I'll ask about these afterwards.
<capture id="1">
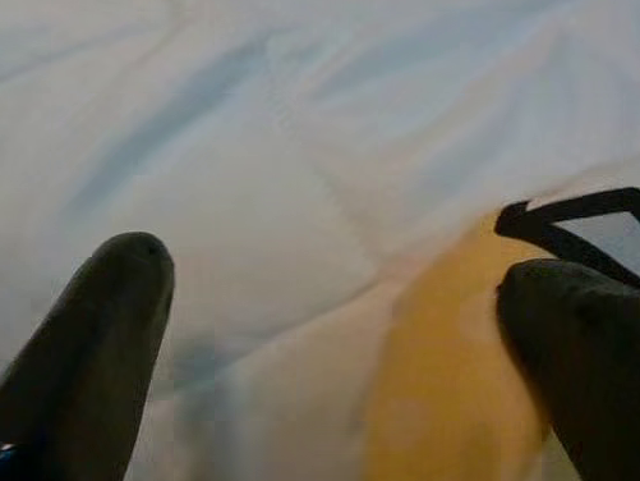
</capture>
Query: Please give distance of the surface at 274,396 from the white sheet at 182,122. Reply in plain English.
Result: ~8 centimetres
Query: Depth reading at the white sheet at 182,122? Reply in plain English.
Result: Estimated at 14 centimetres.
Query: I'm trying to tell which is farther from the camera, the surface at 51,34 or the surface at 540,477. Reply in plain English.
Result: The surface at 51,34 is more distant.
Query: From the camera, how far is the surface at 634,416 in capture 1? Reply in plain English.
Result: Its depth is about 7 centimetres.
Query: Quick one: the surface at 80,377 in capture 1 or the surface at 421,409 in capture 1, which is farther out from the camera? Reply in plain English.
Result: I'd go with the surface at 421,409 in capture 1.
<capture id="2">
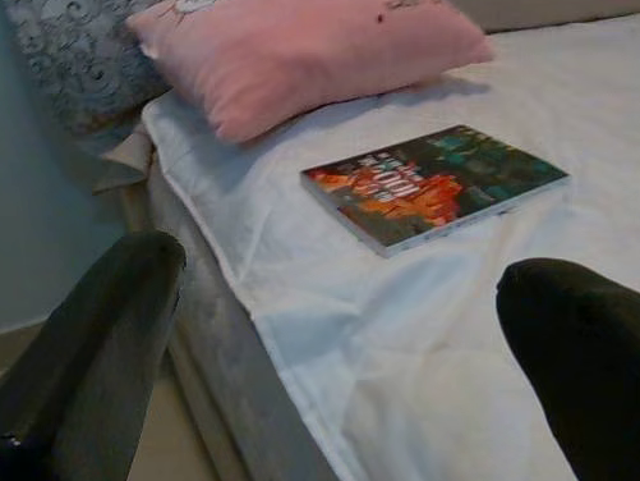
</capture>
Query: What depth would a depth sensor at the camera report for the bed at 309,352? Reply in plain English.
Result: Close to 35 centimetres.
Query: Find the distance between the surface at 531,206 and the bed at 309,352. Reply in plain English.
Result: Roughly 22 centimetres.
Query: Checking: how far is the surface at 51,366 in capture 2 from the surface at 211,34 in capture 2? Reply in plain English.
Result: It comes to 52 centimetres.
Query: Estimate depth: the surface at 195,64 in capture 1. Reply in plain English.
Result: Its depth is about 15 centimetres.
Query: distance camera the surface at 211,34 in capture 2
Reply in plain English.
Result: Roughly 52 centimetres.
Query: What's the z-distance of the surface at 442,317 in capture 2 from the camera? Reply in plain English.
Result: It's 34 centimetres away.
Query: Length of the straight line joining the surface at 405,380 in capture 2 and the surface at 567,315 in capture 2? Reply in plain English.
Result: ~24 centimetres
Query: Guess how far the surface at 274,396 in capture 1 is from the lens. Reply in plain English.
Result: Roughly 12 centimetres from the viewpoint.
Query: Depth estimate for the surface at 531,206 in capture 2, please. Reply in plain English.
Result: Its depth is about 42 centimetres.
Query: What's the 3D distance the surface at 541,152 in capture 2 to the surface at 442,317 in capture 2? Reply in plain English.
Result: Estimated: 25 centimetres.
